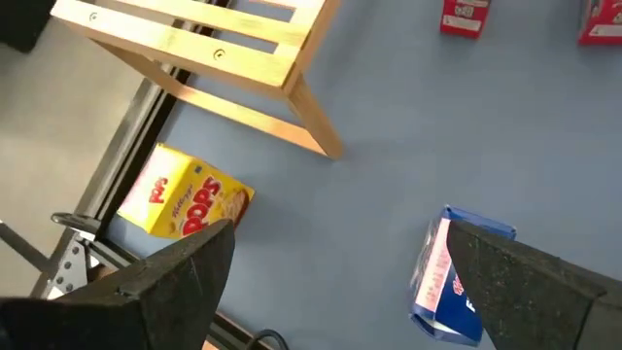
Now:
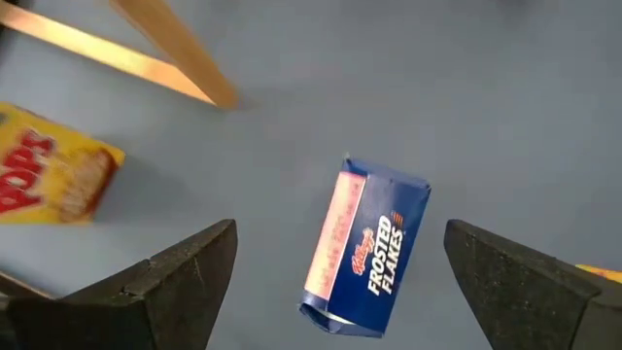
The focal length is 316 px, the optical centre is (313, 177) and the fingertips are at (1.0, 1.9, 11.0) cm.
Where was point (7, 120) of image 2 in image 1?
[201, 171]
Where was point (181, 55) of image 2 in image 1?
[313, 123]
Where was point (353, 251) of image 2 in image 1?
[454, 277]
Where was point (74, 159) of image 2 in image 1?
[228, 197]
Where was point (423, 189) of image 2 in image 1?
[509, 232]
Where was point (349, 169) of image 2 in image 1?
[449, 216]
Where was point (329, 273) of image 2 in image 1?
[435, 292]
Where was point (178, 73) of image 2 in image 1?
[304, 133]
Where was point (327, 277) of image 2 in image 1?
[433, 294]
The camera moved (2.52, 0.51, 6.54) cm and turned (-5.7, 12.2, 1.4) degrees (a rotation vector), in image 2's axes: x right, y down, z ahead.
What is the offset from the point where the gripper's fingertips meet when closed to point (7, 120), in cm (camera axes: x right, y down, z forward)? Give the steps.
In image 1: (201, 171)
Lens distortion: small
Corrected for the turn = (201, 171) rotated by (5.7, -12.2, -1.4) degrees = (116, 141)
Disparity in x = 116 - 7 = 109 px
Pixels from centre = 116 - 313 = -197 px
Depth = (focal length * move right - pixels from centre * move ahead) / disparity = (316 * 2.52 - (-197) * 6.54) / 109 = (796.32 - (-1288.38)) / 109 = 2084.7 / 109 = 19.1 cm
Right of the camera ≈ -18.8 cm
Down from the camera ≈ -3.6 cm
Offset = (right, down, depth) - fingertips = (-18.8, -3.6, 19.1) - (1.0, 1.9, 11.0) = (-19.8, -5.5, 8.1) cm
Would the fingertips close on that exact spot? no
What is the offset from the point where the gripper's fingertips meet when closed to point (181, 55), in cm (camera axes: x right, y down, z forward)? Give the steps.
In image 1: (313, 123)
Lens distortion: small
Corrected for the turn = (313, 123) rotated by (5.7, -12.2, -1.4) degrees = (242, 89)
Disparity in x = 242 - 181 = 61 px
Pixels from centre = 242 - 313 = -71 px
Depth = (focal length * move right - pixels from centre * move ahead) / disparity = (316 * 2.52 - (-71) * 6.54) / 61 = (796.32 - (-464.34)) / 61 = 1260.66 / 61 = 20.7 cm
Right of the camera ≈ -8.8 cm
Down from the camera ≈ -8.1 cm
Offset = (right, down, depth) - fingertips = (-8.8, -8.1, 20.7) - (1.0, 1.9, 11.0) = (-9.8, -10.0, 9.7) cm
Would the fingertips close on that exact spot? no
